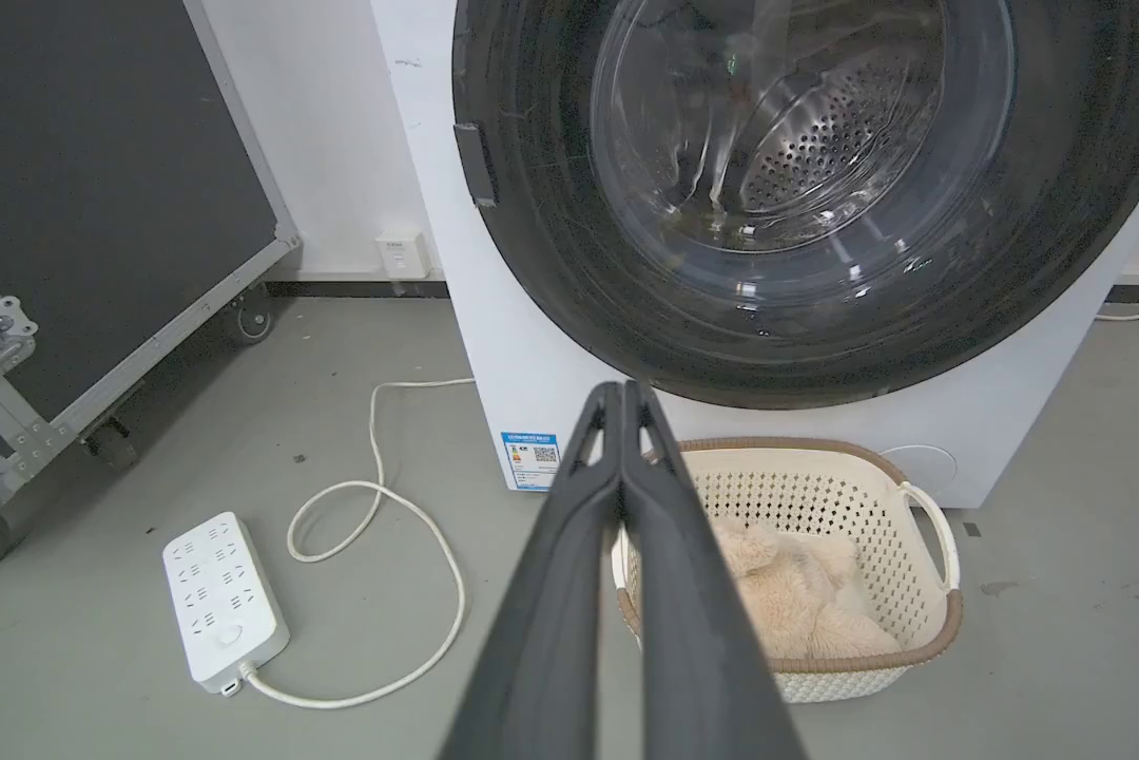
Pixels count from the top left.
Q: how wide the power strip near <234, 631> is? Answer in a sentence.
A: That'd be about 4.1 inches.
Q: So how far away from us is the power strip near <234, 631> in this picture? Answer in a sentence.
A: It's 22.1 inches away.
